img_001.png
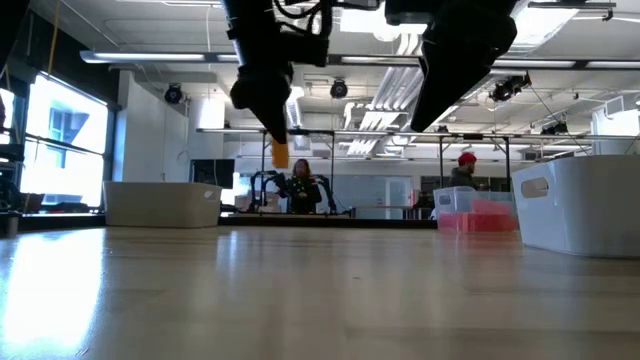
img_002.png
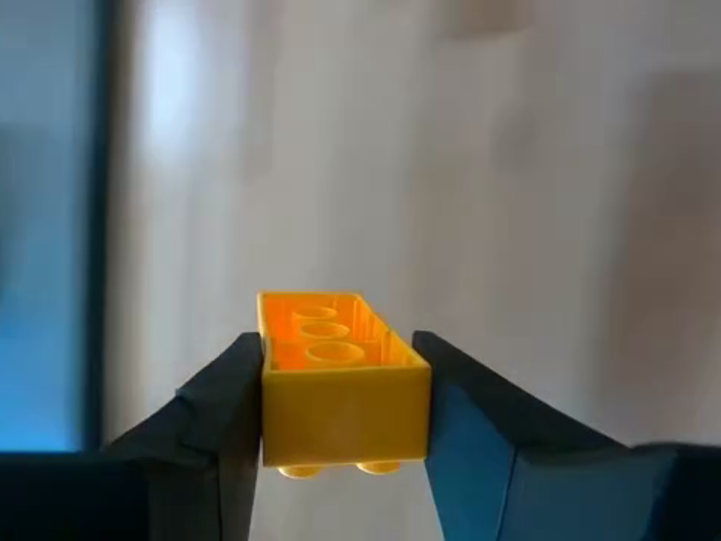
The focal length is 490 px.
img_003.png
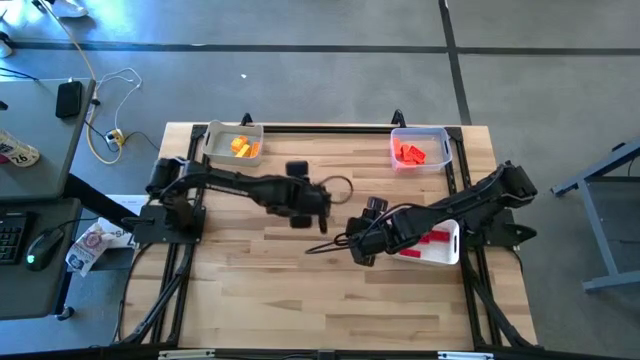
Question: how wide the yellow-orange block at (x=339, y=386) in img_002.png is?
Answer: 1.2 inches

